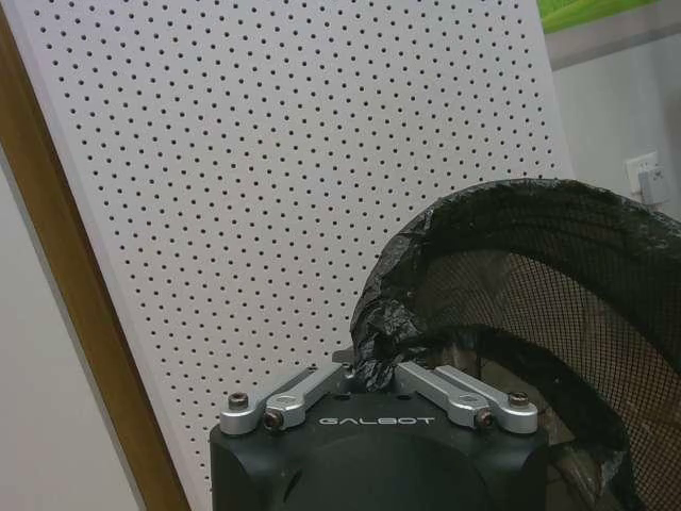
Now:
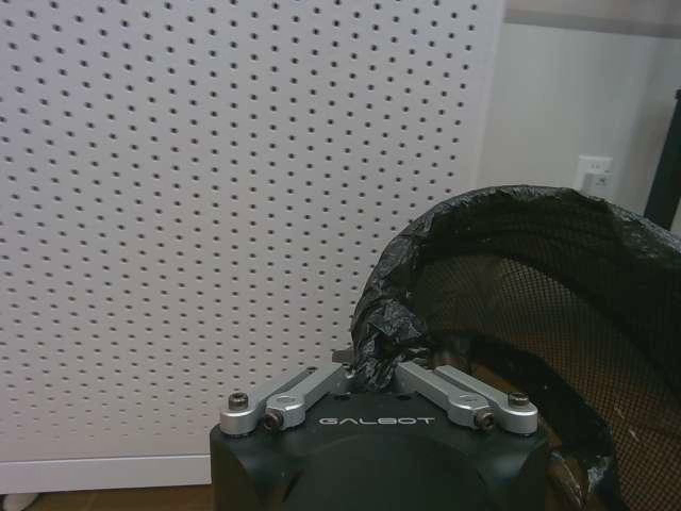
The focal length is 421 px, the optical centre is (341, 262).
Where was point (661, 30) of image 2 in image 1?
[648, 36]
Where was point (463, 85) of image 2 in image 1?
[551, 165]
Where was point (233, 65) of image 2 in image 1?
[380, 217]
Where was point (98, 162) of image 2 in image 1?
[303, 323]
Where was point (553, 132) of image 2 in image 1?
[592, 151]
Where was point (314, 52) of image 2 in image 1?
[434, 185]
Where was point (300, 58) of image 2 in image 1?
[427, 193]
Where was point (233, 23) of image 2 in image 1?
[372, 188]
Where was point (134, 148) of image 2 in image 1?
[325, 303]
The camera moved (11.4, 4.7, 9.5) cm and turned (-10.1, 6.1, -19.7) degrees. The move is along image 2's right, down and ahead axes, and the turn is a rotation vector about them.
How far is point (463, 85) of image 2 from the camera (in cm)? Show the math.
In image 1: (551, 165)
Lens distortion: small
Corrected for the turn = (551, 165) rotated by (10.1, -6.1, 19.7) degrees = (538, 162)
Disparity in y = 162 - 85 = 77 px
Pixels from centre = 162 - 262 = -100 px
Depth = (focal length · move down - pixels from centre · move ahead) / disparity = (421 · 4.7 - (-100) · 9.5) / 77 = (1978.7 - (-950)) / 77 = 2928.7 / 77 = 38.0 cm
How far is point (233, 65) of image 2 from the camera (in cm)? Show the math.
In image 1: (380, 217)
Lens distortion: small
Corrected for the turn = (380, 217) rotated by (10.1, -6.1, 19.7) degrees = (362, 150)
Disparity in x = 362 - 233 = 129 px
Pixels from centre = 362 - 341 = 21 px
Depth = (focal length · move right - pixels from centre · move ahead) / disparity = (421 · 11.4 - 21 · 9.5) / 129 = (4799.4 - 199.5) / 129 = 4599.9 / 129 = 35.7 cm
